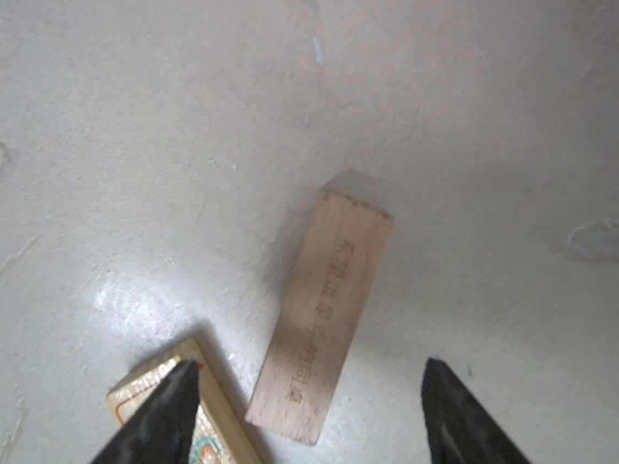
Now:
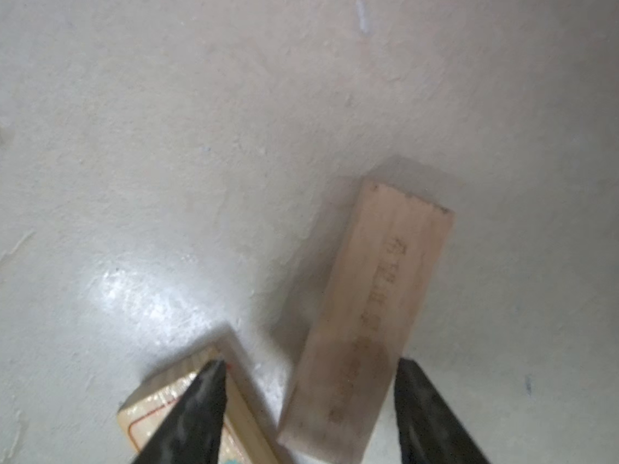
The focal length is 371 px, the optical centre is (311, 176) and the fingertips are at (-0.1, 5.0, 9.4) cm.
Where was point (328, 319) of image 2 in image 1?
[288, 312]
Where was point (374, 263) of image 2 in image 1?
[327, 262]
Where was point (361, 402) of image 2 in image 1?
[317, 383]
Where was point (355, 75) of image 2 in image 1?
[313, 101]
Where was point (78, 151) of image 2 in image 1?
[75, 168]
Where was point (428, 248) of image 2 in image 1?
[372, 248]
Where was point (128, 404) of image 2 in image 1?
[117, 388]
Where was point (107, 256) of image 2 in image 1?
[100, 259]
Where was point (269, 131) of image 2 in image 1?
[240, 150]
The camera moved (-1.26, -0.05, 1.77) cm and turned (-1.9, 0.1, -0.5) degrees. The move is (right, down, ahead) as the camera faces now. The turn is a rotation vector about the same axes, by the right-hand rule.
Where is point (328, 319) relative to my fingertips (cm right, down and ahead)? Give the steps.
Match in image 1: (288, 312)
Lens distortion: small
With the camera's turn undone = (288, 312) rotated by (1.9, -0.1, 0.5) degrees = (286, 298)
Parallax in x = 286 − 328 = -42 px
Pixels from centre = 286 − 311 = -25 px
Depth = (focal length × move right − pixels from centre × move ahead) ÷ parallax = (371 × (-1.26) − (-25) × 1.77) ÷ (-42) = (-467.46 − (-44.25)) ÷ (-42) = -423.21 ÷ (-42) = 10.1 cm
Right of the camera ≈ 0.5 cm
Down from the camera ≈ 3.6 cm
From the fingertips = (right, down, depth) − fingertips = (0.5, 3.6, 10.1) − (-0.1, 5.0, 9.4) = (0.6, -1.4, 0.7) cm
Between the fingers? maybe
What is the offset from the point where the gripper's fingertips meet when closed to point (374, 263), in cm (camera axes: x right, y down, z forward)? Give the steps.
Match in image 1: (327, 262)
Lens distortion: small
With the camera's turn undone = (327, 262) rotated by (1.9, -0.1, 0.5) degrees = (326, 249)
Parallax in x = 326 − 374 = -48 px
Pixels from centre = 326 − 311 = 15 px
Depth = (focal length × move right − pixels from centre × move ahead) ÷ parallax = (371 × (-1.26) − 15 × 1.77) ÷ (-48) = (-467.46 − 26.55) ÷ (-48) = -494.01 ÷ (-48) = 10.3 cm
Right of the camera = (x − centre x) × depth ÷ focal length = (374 − 311) × 10.3 ÷ 371 = 1.7 cm
Down from the camera = (y − centre y) × depth ÷ focal length = (263 − 176) × 10.3 ÷ 371 = 2.4 cm
From the fingertips = (right, down, depth) − fingertips = (1.7, 2.4, 10.3) − (-0.1, 5.0, 9.4) = (1.8, -2.6, 0.9) cm
Between the fingers? no
